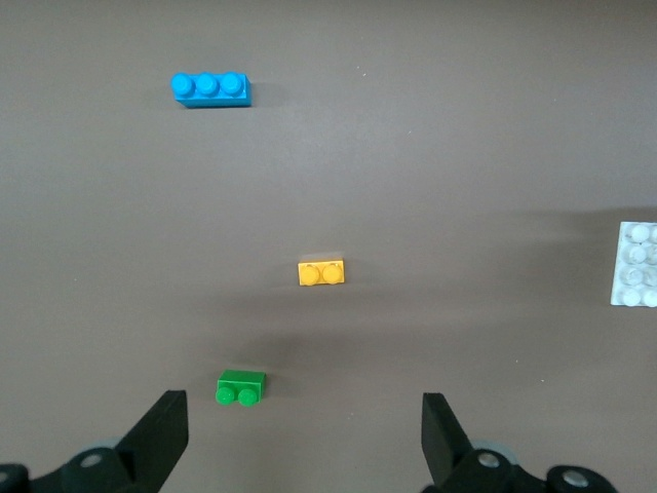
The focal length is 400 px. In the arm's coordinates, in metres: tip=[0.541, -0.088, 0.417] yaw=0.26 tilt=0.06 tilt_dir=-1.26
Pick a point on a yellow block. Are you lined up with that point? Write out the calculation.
Yellow block: pixel (326, 271)
Spot straight below the gripper: (323, 250)
Gap right in the picture ≈ 0.005 m
Gap up in the picture ≈ -0.022 m
Picture right, in the arm's axes = (cos(yaw), sin(yaw)) = (cos(0.26), sin(0.26)) = (0.966, 0.257)
Picture up, in the arm's axes = (-sin(yaw), cos(yaw)) = (-0.257, 0.966)
Move = gap right · picture right + gap up · picture up = 0.005 · (0.966, 0.257) + (-0.022) · (-0.257, 0.966) = (0.010, -0.020) m
New position = tip + move = (0.541, -0.088) + (0.010, -0.020) = (0.551, -0.108) m
Length of the move = √(0.010² + (-0.020)²) = 0.022 m
Lined up (within 0.02 m)? 0.022 ≥ 0.02, so no
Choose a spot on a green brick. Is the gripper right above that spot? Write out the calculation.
Green brick: pixel (240, 385)
Spot straight below the gripper: (323, 250)
Gap right in the picture ≈ -0.122 m
Gap up in the picture ≈ -0.184 m
Picture right, in the arm's axes = (cos(yaw), sin(yaw)) = (cos(0.26), sin(0.26)) = (0.966, 0.257)
Picture up, in the arm's axes = (-sin(yaw), cos(yaw)) = (-0.257, 0.966)
Move = gap right · picture right + gap up · picture up = -0.122 · (0.966, 0.257) + (-0.184) · (-0.257, 0.966) = (-0.071, -0.209) m
New position = tip + move = (0.541, -0.088) + (-0.071, -0.209) = (0.470, -0.297) m
Length of the move = √((-0.071)² + (-0.209)²) = 0.221 m
Lined up (within 0.02 m)? 0.221 ≥ 0.02, so no
